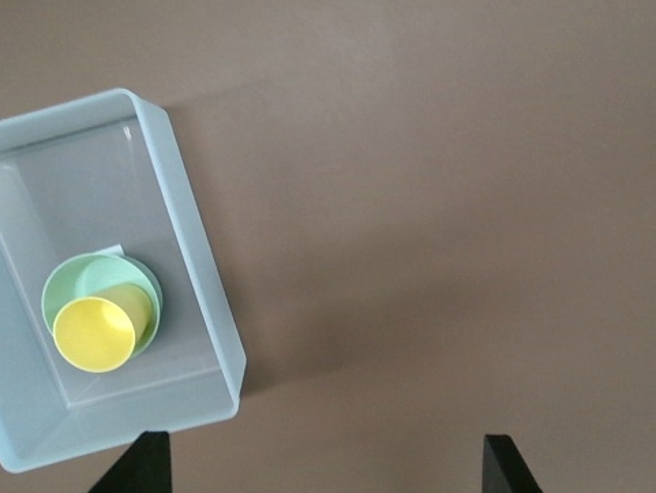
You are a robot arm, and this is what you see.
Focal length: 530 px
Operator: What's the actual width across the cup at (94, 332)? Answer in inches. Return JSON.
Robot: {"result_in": 3.7}
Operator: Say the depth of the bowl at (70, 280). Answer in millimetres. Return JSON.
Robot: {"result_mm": 566}
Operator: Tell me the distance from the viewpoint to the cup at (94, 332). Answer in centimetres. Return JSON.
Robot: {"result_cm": 49.9}
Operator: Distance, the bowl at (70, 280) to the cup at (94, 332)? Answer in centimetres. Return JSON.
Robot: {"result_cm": 10.1}
